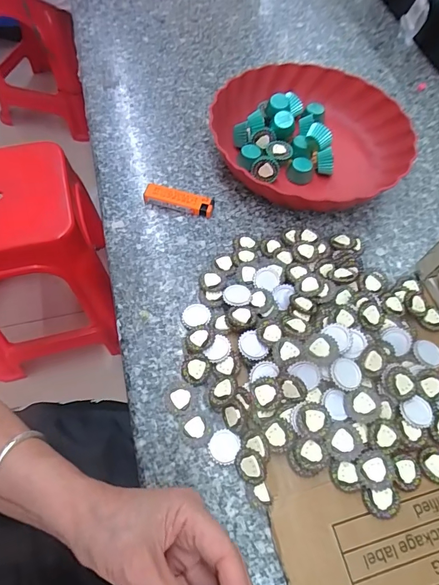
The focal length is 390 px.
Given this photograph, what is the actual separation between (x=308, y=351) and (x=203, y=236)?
179 mm

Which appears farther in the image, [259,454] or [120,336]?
[120,336]

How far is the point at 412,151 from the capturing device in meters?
0.462

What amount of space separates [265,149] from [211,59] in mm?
221

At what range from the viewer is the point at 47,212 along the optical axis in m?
0.762

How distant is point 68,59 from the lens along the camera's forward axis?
1359 mm

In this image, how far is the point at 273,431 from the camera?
313mm

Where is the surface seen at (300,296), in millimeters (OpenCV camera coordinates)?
(79, 4, 380)

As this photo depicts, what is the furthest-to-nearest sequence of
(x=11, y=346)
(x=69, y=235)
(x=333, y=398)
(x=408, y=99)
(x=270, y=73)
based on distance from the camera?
1. (x=11, y=346)
2. (x=69, y=235)
3. (x=408, y=99)
4. (x=270, y=73)
5. (x=333, y=398)

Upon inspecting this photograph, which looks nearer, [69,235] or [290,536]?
[290,536]

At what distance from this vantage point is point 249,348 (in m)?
0.350

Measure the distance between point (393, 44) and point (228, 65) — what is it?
0.290 metres

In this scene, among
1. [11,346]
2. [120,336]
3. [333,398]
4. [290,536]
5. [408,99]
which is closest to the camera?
[290,536]

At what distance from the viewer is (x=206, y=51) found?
614mm

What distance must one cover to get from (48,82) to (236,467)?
193.2 cm

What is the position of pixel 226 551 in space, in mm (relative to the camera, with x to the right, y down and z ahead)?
(4, 159, 240)

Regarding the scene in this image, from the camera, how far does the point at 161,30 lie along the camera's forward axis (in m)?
0.642

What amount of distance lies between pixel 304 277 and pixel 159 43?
0.481m

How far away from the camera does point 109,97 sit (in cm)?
54.8

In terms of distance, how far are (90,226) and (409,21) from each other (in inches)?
29.76

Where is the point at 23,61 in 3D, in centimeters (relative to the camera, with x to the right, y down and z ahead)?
(-81.5, -95.8, 162.6)

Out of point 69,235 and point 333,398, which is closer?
point 333,398

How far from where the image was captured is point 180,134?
1.707 feet
